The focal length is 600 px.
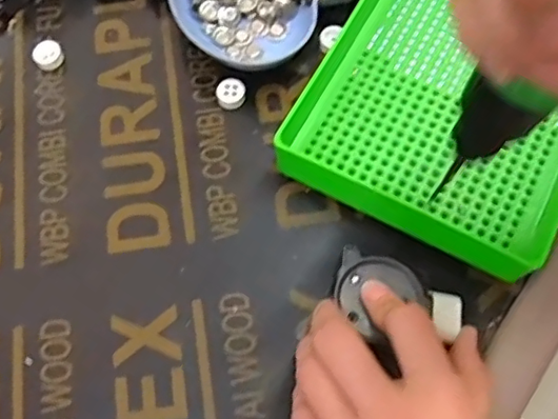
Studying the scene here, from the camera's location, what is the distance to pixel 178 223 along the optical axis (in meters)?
0.344

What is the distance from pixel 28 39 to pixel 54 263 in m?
0.161

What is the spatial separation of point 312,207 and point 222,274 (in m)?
0.064

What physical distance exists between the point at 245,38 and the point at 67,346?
218 millimetres

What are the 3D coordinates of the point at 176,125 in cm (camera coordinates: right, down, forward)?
(-6.4, -5.2, 37.0)

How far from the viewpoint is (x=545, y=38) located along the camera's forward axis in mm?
182

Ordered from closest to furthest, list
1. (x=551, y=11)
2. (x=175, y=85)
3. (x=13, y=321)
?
(x=551, y=11) < (x=13, y=321) < (x=175, y=85)

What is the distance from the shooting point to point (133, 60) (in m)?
0.388

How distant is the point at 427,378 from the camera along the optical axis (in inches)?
9.90

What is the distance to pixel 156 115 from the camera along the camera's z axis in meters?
0.374

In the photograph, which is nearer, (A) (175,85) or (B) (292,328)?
(B) (292,328)

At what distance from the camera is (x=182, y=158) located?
1.185ft

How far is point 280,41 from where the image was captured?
15.32 inches

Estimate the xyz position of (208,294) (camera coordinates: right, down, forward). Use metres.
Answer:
(-0.039, 0.047, 0.329)

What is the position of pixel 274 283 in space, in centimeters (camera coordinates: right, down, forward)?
(-0.3, 4.1, 33.2)

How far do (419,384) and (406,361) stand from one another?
11mm

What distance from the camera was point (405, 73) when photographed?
14.52 inches

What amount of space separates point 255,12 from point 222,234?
0.153 m

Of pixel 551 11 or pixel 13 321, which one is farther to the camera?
pixel 13 321

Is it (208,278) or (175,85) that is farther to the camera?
(175,85)

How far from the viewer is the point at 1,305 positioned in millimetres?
325

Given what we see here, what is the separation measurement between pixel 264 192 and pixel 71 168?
0.388 feet

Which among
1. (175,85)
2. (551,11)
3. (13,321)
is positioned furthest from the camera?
(175,85)
